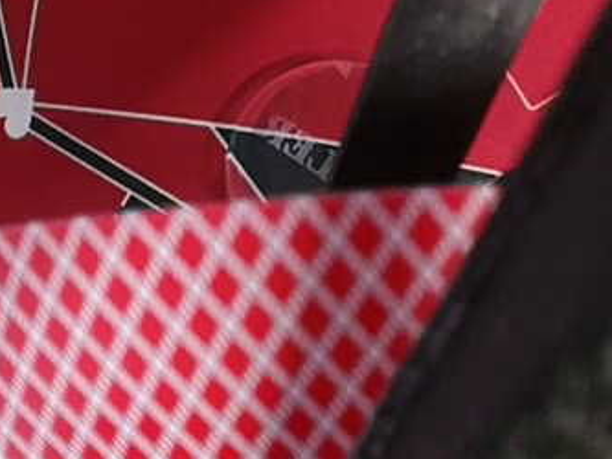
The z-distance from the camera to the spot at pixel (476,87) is 5.6 cm.
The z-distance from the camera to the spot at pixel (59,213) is 18.0 cm.
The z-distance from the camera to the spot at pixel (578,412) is 2.3 cm.
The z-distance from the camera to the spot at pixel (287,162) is 16.9 cm.
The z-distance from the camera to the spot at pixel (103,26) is 17.0 cm.
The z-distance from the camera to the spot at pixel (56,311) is 4.4 cm.
